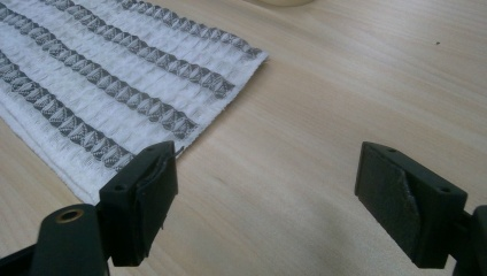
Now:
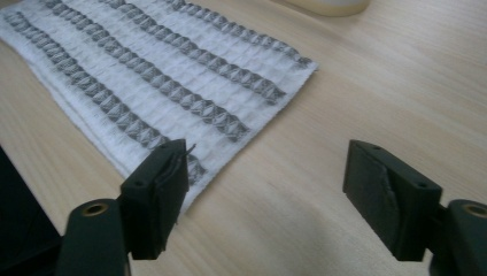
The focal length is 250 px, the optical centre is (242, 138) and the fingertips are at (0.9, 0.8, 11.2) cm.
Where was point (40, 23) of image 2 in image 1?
out of view
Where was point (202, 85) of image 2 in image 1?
[150, 83]
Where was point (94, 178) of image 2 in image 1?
[35, 188]
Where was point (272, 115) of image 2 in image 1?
[221, 108]
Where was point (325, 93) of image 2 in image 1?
[277, 83]
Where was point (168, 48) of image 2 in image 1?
[116, 48]
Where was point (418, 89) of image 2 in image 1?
[374, 75]
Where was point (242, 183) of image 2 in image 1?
[191, 181]
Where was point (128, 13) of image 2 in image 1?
[75, 14]
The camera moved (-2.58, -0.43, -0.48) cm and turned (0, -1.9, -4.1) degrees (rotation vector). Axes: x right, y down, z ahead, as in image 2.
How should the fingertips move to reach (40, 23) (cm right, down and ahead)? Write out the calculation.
In image 1: out of view, so can't triangulate
Depth by eye: about 22.5 cm
Right of the camera: about -18.3 cm
Down from the camera: about -10.5 cm
From the fingertips = (right, down, depth) - fingertips = (-18.3, -10.5, 22.5) - (0.9, 0.8, 11.2) = (-19.2, -11.3, 11.3) cm
Is that point where the fingertips would close? no
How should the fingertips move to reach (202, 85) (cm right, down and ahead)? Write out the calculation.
In image 1: (150, 83)
Lens distortion: small
Corrected for the turn = (150, 83) rotated by (0, 1.9, 4.1) degrees = (163, 78)
Disparity in x = 163 - 202 = -39 px
Pixels from centre = 163 - 242 = -79 px
Depth = (focal length * move right - pixels from centre * move ahead) / disparity = (250 * (-2.58) - (-79) * (-0.48)) / (-39) = (-645 - 37.92) / (-39) = -682.92 / (-39) = 17.5 cm
Right of the camera = (x - centre x) * depth / focal length = (202 - 242) * 17.5 / 250 = -2.8 cm
Down from the camera = (y - centre y) * depth / focal length = (85 - 138) * 17.5 / 250 = -3.7 cm
From the fingertips = (right, down, depth) - fingertips = (-2.8, -3.7, 17.5) - (0.9, 0.8, 11.2) = (-3.7, -4.5, 6.3) cm
Is that point where the fingertips would close? no
